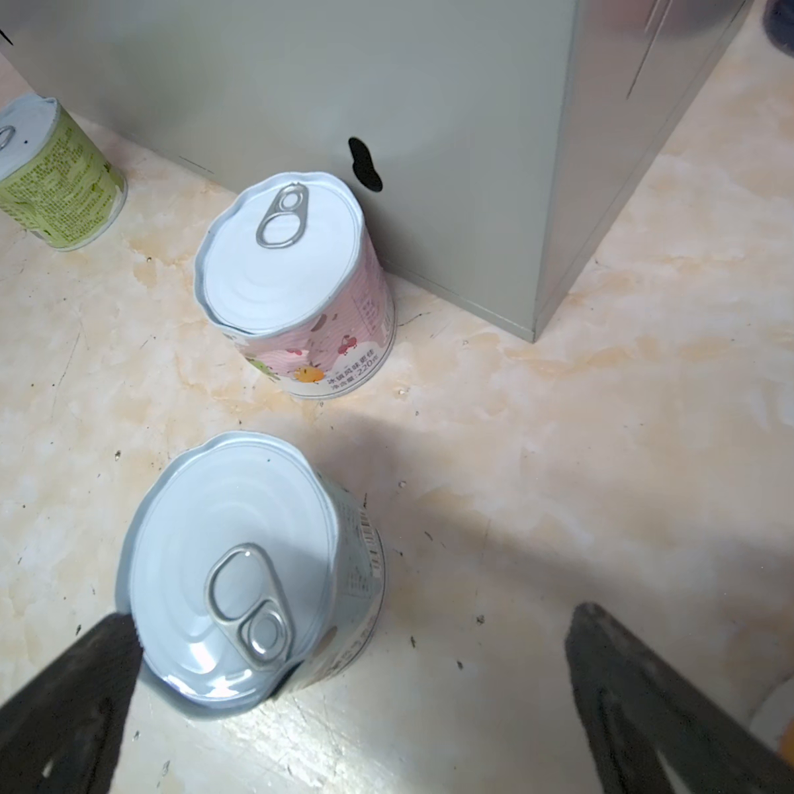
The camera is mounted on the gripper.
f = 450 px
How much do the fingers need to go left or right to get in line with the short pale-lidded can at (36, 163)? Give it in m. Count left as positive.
0.189

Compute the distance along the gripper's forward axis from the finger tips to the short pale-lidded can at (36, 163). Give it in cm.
23.9

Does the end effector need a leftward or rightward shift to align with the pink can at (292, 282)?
left

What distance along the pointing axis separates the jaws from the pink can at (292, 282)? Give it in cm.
10.6

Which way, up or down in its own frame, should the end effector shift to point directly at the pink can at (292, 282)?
up

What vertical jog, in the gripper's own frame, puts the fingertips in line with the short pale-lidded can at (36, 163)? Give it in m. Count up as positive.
0.074

